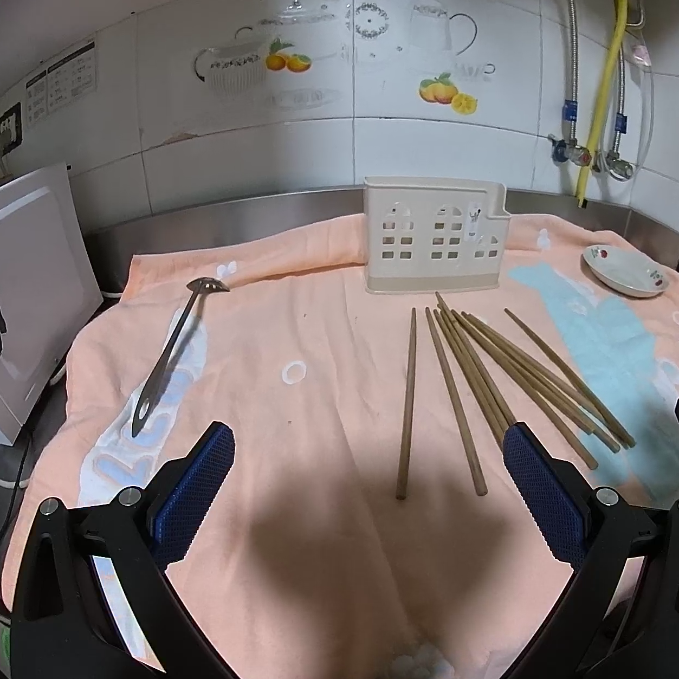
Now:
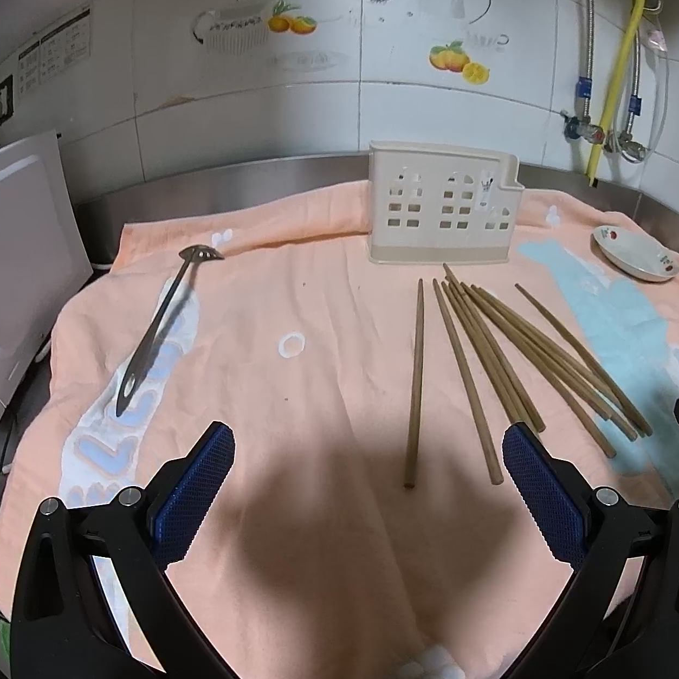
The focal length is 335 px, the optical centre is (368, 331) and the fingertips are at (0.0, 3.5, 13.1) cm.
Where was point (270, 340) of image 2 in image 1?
[274, 368]
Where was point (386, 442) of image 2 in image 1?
[380, 460]
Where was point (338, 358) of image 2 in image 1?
[337, 384]
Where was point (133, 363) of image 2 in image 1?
[147, 388]
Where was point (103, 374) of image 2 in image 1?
[119, 398]
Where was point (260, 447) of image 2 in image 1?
[266, 465]
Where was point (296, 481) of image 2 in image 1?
[298, 494]
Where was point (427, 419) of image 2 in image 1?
[418, 438]
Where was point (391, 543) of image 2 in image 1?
[383, 547]
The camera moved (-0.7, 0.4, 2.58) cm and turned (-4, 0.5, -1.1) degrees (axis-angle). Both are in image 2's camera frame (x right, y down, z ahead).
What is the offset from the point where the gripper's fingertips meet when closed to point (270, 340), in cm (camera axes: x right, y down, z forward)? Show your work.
Match in image 1: (274, 368)
Lens distortion: small
Without the rotation = (274, 368) rotated by (4, -0.5, 1.1) degrees = (271, 343)
Shift in y = 343 - 340 = 3 px, too small to triangulate
Depth by eye ≈ 28.5 cm
Right of the camera ≈ -8.6 cm
Down from the camera ≈ 0.8 cm
Offset = (right, down, depth) - fingertips = (-8.6, 0.8, 28.5) - (0.0, 3.5, 13.1) = (-8.6, -2.7, 15.4) cm
Is that point where the fingertips would close? no
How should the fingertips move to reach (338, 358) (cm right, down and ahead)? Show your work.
Match in image 1: (337, 384)
Lens distortion: small
Without the rotation = (337, 384) rotated by (4, -0.5, 1.1) degrees = (334, 360)
Shift in x = 334 - 338 = -4 px, too small to triangulate
Depth by eye ≈ 27.2 cm
Right of the camera = (x - centre x) · depth / focal length = (338 - 368) · 27.2 / 335 = -2.4 cm
Down from the camera = (y - centre y) · depth / focal length = (358 - 331) · 27.2 / 335 = 2.2 cm
Offset = (right, down, depth) - fingertips = (-2.4, 2.2, 27.2) - (0.0, 3.5, 13.1) = (-2.4, -1.3, 14.1) cm
Is that point where the fingertips would close? no
